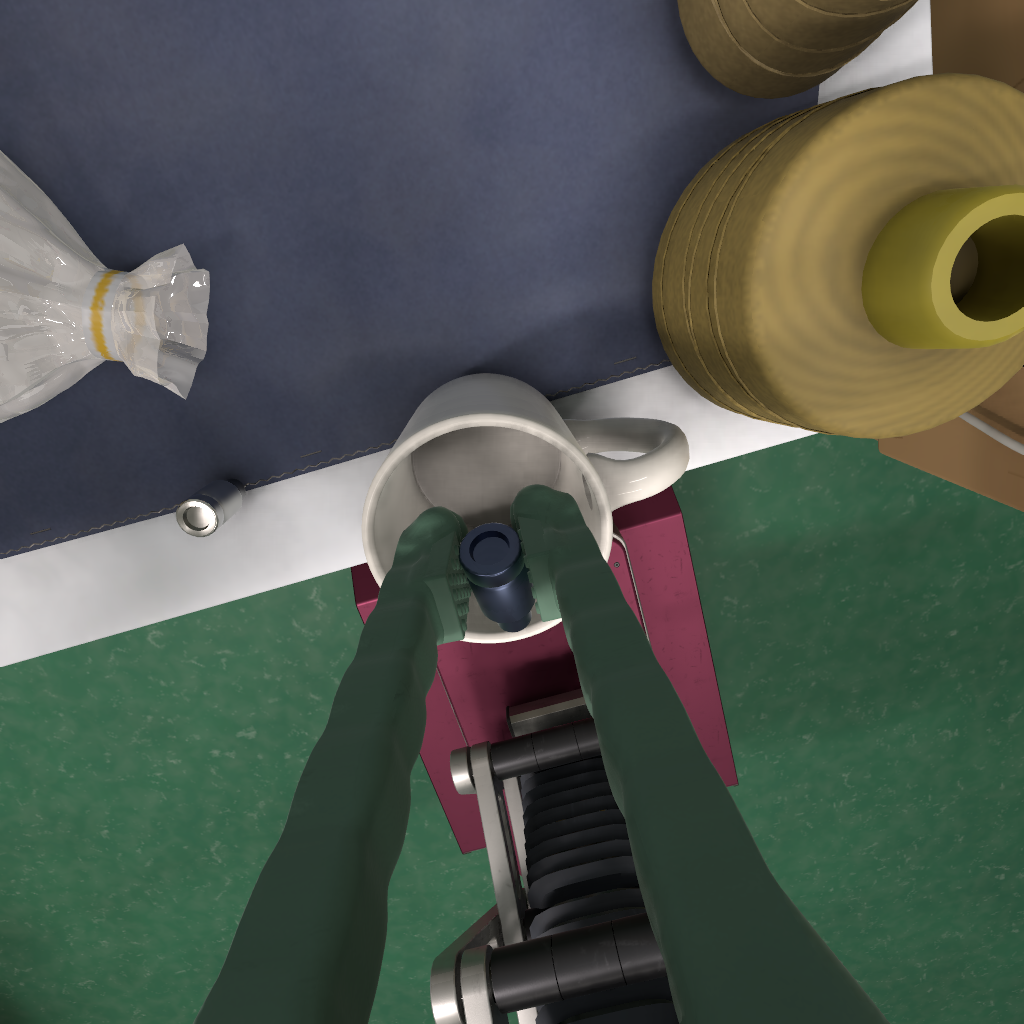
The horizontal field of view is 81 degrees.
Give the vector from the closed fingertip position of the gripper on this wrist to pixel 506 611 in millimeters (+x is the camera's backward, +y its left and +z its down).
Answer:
(8, -4, 19)

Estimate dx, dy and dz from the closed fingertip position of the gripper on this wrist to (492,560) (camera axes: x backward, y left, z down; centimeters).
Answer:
(1.8, 0.0, 0.5)

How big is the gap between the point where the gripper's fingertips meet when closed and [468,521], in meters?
0.111

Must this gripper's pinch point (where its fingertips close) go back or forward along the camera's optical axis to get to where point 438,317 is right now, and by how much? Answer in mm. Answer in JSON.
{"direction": "forward", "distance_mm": 84}

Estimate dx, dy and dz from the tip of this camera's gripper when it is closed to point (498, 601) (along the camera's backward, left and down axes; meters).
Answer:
(0.013, -0.002, 0.016)

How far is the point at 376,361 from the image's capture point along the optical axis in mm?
262

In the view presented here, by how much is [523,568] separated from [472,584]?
0.014 metres

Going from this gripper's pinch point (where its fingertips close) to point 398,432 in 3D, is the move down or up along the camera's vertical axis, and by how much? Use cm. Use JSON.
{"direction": "up", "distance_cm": 4.4}

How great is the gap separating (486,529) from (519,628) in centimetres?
3.8

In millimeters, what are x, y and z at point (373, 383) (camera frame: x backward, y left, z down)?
(-265, 61, -57)

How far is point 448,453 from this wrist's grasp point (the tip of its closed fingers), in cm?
10.6

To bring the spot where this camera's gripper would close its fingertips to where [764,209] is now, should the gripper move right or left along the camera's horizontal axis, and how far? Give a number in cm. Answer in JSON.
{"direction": "right", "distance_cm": 7.6}

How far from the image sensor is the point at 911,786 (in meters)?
1.368

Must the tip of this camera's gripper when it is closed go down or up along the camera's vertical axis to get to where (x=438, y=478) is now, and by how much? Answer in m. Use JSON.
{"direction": "up", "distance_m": 0.023}

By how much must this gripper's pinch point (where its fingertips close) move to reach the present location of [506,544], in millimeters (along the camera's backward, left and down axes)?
(16, -4, 1)

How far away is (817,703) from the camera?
1.277 meters

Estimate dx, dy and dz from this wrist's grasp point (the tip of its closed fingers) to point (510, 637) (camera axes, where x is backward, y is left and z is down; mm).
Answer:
(-30, -5, 35)

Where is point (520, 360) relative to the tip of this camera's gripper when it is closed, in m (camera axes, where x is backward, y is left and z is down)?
(-0.091, -0.009, -0.075)

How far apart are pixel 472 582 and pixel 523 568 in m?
0.014

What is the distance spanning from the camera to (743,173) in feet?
0.616
